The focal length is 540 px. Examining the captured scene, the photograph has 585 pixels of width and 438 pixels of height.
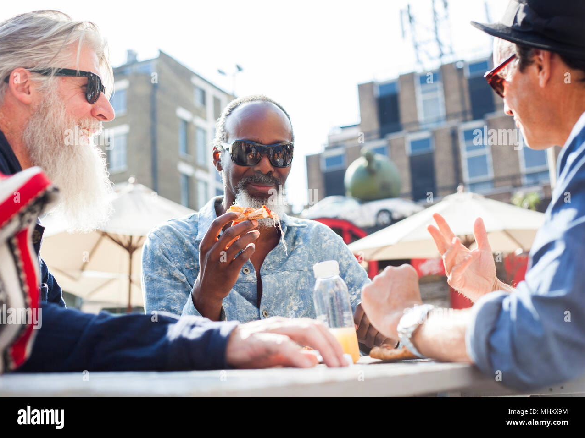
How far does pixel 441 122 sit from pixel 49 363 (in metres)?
35.8

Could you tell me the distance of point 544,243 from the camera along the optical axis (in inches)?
49.4

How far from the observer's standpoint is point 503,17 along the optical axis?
1.77 metres

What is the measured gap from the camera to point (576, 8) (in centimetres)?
154

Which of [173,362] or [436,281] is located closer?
[173,362]

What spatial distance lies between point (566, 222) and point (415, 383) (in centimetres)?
51

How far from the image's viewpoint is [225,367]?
4.24 feet

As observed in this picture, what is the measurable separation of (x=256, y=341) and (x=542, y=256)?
0.71 metres

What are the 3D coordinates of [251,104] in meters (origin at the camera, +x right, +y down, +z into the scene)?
(-0.27, -0.75, 3.51)

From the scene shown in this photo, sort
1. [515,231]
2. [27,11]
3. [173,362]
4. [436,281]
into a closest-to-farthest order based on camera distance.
[173,362]
[27,11]
[515,231]
[436,281]

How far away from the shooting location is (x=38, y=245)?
7.23 feet

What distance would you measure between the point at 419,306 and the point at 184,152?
32.7 m

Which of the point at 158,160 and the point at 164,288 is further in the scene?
the point at 158,160

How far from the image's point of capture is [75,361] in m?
1.31

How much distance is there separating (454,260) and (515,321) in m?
1.30

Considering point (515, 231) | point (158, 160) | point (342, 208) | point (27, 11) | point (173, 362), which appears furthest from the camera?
point (158, 160)

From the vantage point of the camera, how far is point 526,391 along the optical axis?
125 centimetres

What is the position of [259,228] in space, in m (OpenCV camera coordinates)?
(-0.20, 0.06, 3.22)

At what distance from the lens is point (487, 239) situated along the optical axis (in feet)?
8.35

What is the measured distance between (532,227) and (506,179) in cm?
2532

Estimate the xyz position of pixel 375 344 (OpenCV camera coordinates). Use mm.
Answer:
(394, 599, 2558)

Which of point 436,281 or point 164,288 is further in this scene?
point 436,281

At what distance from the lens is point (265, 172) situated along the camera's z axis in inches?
131
